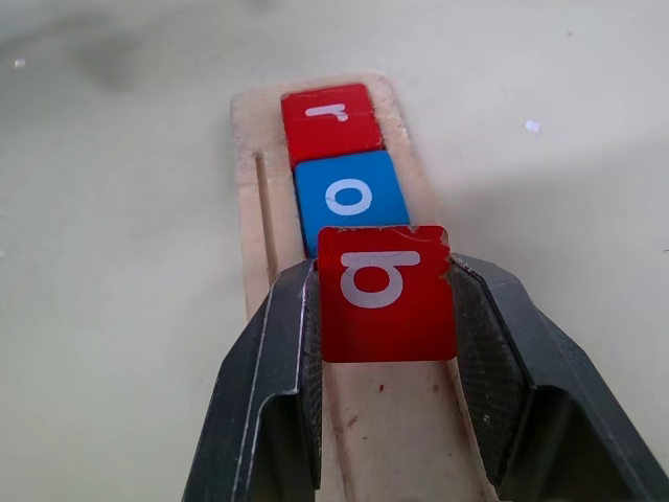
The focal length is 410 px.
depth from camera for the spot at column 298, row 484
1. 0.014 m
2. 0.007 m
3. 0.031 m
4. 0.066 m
4
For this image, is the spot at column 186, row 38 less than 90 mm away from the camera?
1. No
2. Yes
1
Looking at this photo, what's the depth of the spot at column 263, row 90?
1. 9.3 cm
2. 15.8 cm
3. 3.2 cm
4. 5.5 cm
2
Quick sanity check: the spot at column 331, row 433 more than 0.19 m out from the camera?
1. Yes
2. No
2
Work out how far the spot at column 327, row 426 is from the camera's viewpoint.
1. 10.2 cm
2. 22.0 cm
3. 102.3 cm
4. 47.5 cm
1
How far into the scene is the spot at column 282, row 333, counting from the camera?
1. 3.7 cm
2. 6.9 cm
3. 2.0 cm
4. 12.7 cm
2
